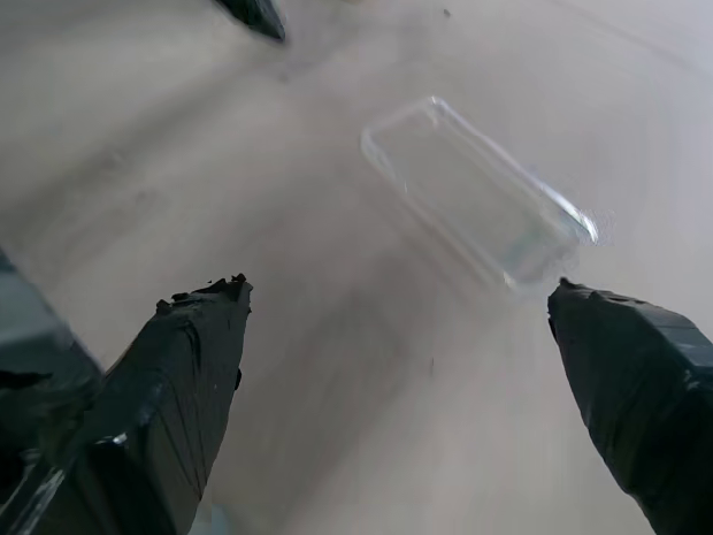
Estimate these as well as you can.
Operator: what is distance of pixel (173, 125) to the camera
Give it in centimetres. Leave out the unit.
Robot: 25.6
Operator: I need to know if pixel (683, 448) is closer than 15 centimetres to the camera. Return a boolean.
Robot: True
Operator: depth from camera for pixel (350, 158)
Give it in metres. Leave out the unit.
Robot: 0.243
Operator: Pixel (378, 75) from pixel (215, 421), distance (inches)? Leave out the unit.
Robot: 9.8
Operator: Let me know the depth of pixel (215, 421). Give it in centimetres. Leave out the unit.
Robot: 8.2
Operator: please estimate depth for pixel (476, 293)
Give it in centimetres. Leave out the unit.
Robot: 20.3
